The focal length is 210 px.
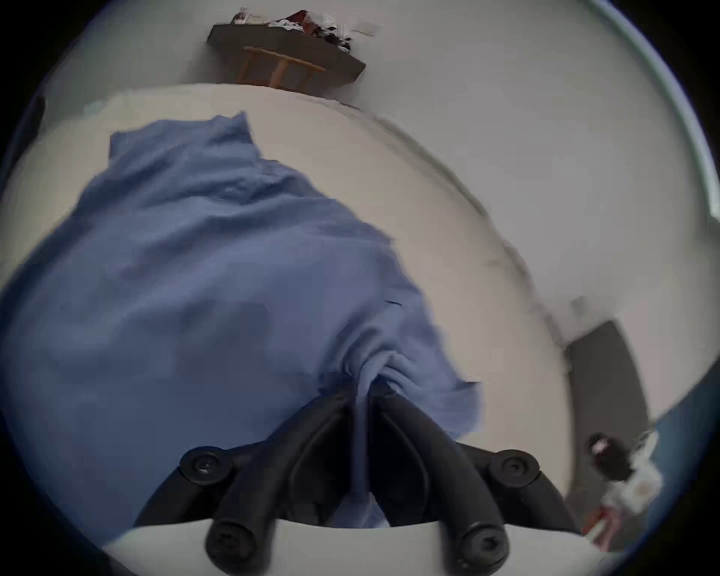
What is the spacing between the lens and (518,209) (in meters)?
0.685

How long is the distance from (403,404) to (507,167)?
0.991m

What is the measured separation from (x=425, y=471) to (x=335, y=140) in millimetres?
476

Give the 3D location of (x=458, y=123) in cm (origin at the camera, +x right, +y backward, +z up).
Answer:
(44.3, -70.4, 74.5)

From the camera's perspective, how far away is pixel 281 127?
0.276m

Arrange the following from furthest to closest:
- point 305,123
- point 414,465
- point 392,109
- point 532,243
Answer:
point 392,109, point 532,243, point 305,123, point 414,465

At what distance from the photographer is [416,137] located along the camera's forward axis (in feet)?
2.724

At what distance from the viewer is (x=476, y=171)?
0.736 m

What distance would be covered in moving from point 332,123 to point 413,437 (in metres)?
0.598

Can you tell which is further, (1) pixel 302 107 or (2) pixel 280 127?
(1) pixel 302 107

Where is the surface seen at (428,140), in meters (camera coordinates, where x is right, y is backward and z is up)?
(0.316, -0.811, 0.693)

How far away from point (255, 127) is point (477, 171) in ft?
2.834

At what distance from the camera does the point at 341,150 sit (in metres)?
0.348

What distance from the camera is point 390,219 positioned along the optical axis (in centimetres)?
30.2

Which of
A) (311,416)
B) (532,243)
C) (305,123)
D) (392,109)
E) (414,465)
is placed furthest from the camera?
(392,109)

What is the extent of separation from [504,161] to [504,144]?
0.079m

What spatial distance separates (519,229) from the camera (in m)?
0.713

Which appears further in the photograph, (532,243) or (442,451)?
(532,243)

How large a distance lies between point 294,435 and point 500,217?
3.217 feet

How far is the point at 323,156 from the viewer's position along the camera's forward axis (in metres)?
0.294

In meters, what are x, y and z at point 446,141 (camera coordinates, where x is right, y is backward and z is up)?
(0.390, -0.763, 0.667)

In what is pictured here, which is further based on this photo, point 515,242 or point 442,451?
point 515,242

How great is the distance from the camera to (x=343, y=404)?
84 millimetres
